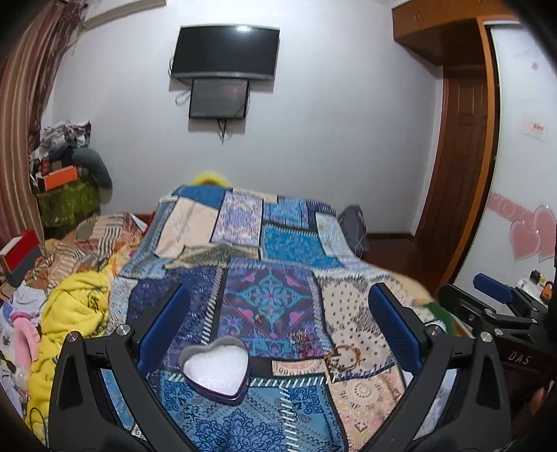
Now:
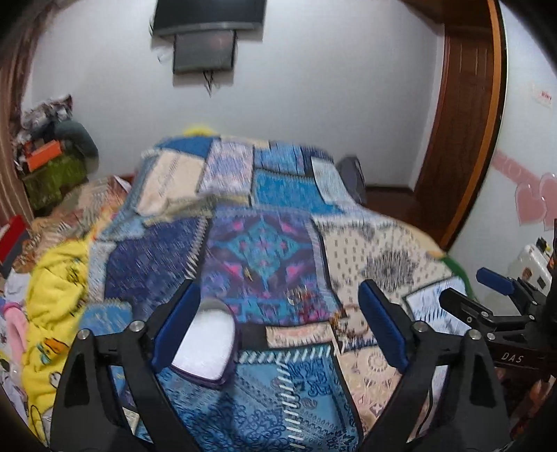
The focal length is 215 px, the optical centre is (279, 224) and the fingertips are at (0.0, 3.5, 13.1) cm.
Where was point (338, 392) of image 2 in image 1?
[328, 411]
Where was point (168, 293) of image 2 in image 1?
[190, 329]
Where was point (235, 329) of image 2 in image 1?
[248, 360]
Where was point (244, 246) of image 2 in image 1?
[255, 296]
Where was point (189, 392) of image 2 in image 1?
[207, 407]
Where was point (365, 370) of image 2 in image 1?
[351, 396]
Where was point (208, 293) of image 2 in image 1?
[225, 332]
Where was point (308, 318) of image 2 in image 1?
[306, 354]
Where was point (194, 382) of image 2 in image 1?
[211, 398]
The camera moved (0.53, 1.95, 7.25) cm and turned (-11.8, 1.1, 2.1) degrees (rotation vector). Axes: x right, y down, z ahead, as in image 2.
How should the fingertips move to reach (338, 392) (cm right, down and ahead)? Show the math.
Same point in image 1: (328, 411)
Lens distortion: too large to triangulate
Depth by eye: about 17.3 cm
Right of the camera: about 6.5 cm
Down from the camera: about 18.3 cm
Offset = (right, down, depth) - fingertips = (6.5, 18.3, 17.3) - (0.0, 3.5, 13.1) = (6.5, 14.8, 4.2) cm
Would the fingertips close on that exact spot? no
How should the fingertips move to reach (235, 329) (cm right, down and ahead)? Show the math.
Same point in image 1: (248, 360)
Lens distortion: too large to triangulate
Depth by eye: about 20.0 cm
Right of the camera: about -4.6 cm
Down from the camera: about 10.9 cm
Offset = (right, down, depth) - fingertips = (-4.6, 10.9, 20.0) - (0.0, 3.5, 13.1) = (-4.6, 7.4, 6.9) cm
Would the fingertips close on that exact spot? no
